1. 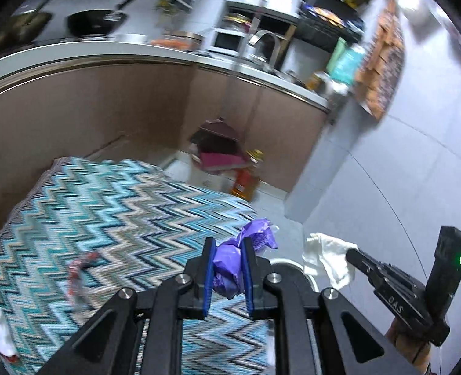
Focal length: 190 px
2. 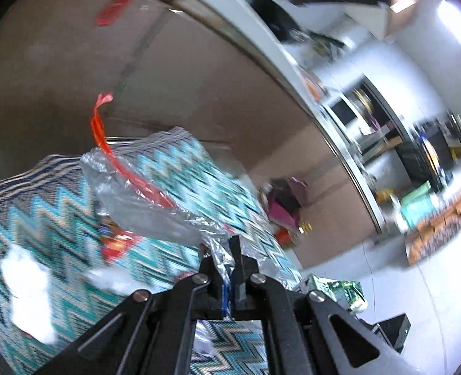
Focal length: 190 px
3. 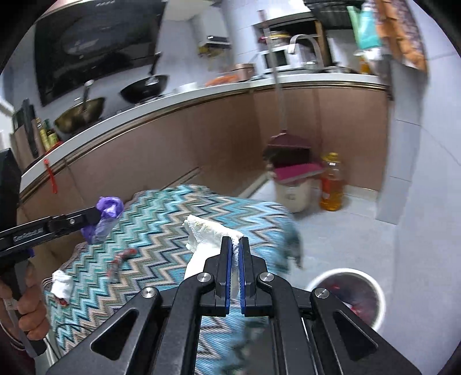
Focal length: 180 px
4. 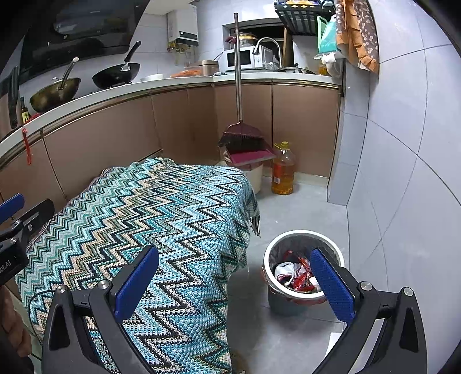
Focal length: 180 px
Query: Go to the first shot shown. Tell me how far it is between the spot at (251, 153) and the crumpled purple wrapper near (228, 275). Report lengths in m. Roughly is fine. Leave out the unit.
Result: 1.05
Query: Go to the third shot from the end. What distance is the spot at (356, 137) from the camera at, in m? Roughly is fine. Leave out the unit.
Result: 1.37
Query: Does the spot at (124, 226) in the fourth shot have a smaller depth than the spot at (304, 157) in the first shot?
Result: Yes.
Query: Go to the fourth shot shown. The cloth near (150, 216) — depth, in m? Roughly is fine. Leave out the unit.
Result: 0.35
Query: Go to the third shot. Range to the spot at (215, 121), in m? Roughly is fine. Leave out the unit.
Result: 0.91
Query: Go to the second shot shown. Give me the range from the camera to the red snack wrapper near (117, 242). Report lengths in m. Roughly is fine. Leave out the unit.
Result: 0.23
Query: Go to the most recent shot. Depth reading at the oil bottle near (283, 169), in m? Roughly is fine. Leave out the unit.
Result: 1.10
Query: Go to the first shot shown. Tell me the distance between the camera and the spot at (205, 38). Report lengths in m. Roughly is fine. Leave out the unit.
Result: 1.31
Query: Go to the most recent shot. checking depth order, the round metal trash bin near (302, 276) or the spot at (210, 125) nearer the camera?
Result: round metal trash bin near (302, 276)
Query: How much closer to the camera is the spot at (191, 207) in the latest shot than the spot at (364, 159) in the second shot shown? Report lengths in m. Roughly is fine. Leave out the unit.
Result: 0.96
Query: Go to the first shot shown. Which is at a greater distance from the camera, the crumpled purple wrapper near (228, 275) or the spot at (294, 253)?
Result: spot at (294, 253)
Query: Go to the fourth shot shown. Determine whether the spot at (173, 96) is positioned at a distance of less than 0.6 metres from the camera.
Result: No.
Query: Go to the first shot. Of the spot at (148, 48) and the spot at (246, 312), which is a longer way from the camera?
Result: spot at (148, 48)
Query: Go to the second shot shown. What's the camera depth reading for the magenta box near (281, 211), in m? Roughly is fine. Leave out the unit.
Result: 1.06
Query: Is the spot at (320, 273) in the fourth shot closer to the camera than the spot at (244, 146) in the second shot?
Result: Yes.
